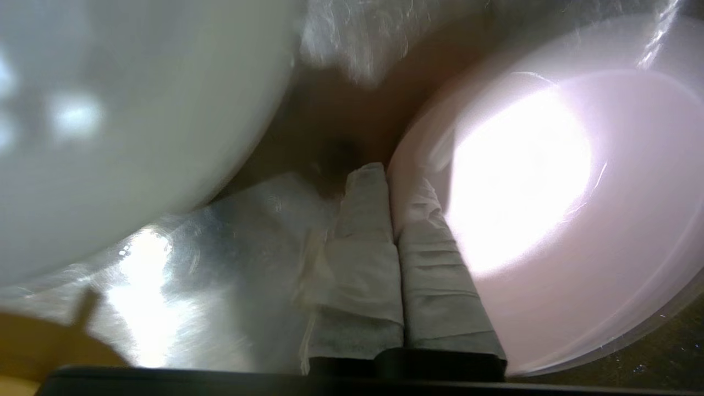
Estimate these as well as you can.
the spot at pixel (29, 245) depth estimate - 104mm
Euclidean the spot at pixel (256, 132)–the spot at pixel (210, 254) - 49mm
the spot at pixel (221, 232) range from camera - 132mm
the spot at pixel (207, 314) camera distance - 136mm
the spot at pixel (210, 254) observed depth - 131mm
